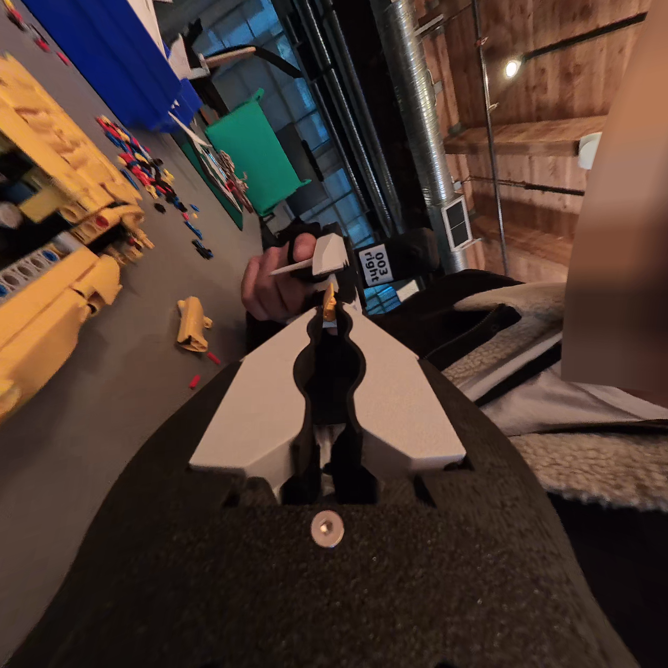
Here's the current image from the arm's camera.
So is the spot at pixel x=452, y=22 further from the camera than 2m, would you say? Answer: yes
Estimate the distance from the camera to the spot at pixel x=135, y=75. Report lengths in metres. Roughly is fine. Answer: 0.4m
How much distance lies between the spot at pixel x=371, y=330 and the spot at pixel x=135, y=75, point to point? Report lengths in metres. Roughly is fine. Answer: 0.5m
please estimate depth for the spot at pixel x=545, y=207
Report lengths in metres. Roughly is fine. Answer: 3.2m
